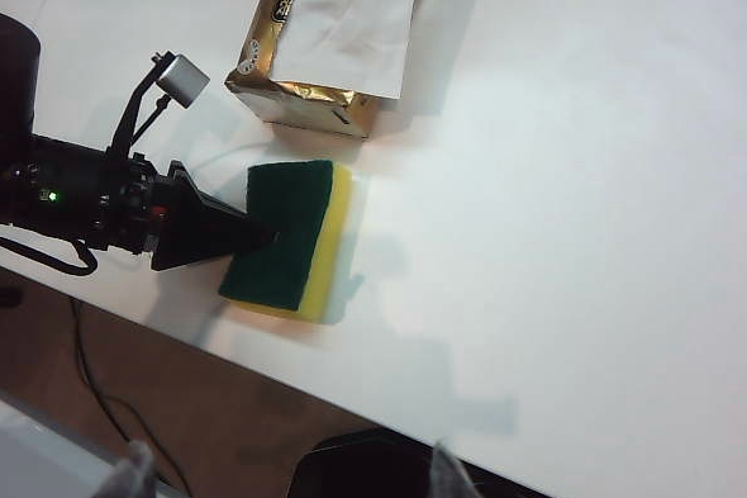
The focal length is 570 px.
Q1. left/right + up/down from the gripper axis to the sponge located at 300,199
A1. It's 29 millimetres left and 101 millimetres down in the gripper's frame.

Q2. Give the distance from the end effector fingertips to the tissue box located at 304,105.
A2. It measures 313 millimetres.

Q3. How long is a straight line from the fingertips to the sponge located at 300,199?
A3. I estimate 294 millimetres.

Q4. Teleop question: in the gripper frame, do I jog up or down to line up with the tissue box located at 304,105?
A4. It's down in the gripper's frame.

